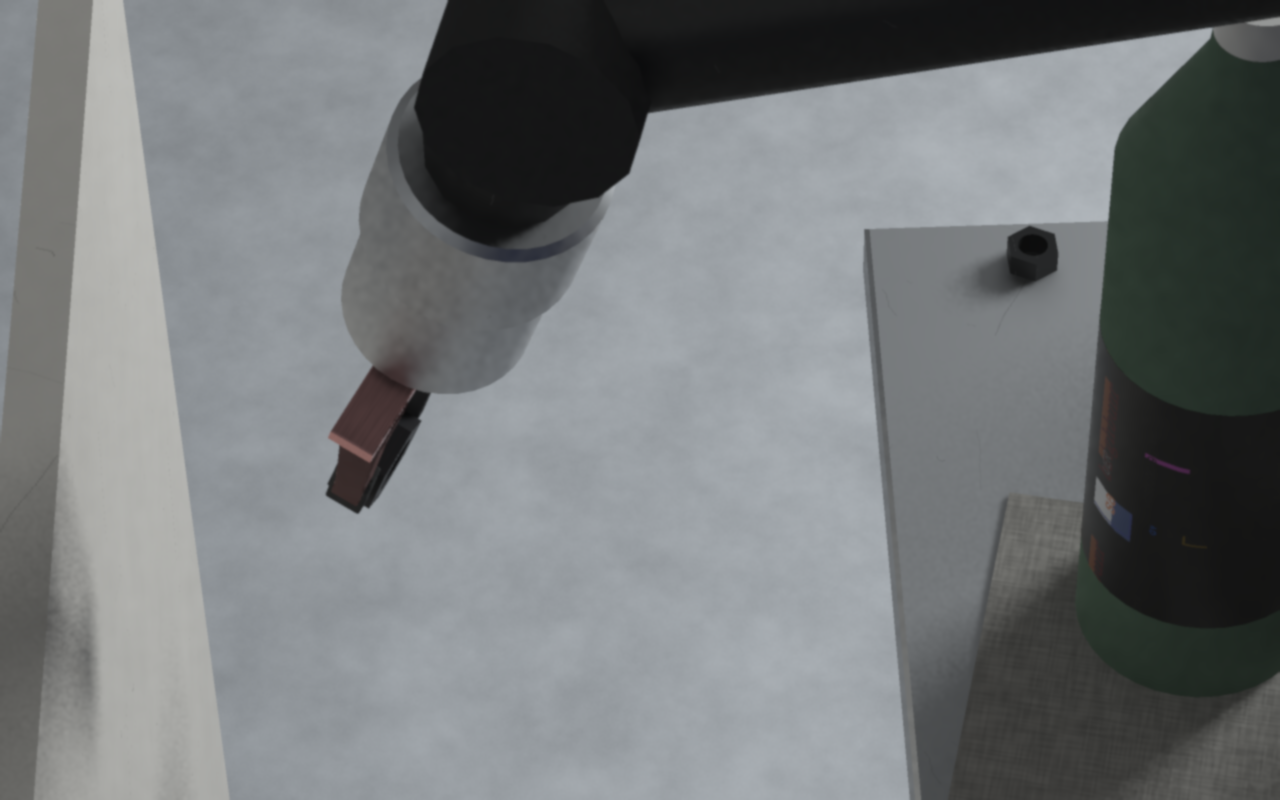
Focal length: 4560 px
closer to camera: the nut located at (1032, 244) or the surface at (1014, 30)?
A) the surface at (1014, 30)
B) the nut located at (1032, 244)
A
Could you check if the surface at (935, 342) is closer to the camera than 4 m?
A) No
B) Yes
B
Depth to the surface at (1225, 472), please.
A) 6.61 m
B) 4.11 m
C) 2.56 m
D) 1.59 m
D
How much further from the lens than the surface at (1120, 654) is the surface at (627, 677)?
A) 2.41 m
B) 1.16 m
B
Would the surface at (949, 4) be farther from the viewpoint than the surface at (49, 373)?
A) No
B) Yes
A
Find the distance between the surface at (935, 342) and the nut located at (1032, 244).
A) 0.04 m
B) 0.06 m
B
